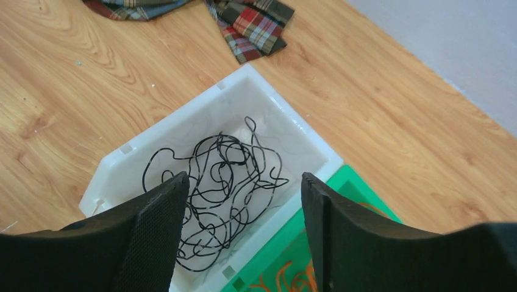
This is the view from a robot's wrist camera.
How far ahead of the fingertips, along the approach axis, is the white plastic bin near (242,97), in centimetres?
11.0
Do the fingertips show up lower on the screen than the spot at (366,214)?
no
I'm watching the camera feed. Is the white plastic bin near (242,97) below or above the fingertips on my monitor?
above
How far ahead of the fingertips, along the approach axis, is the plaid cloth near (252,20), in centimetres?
25.3
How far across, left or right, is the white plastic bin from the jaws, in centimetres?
0.7 to the left
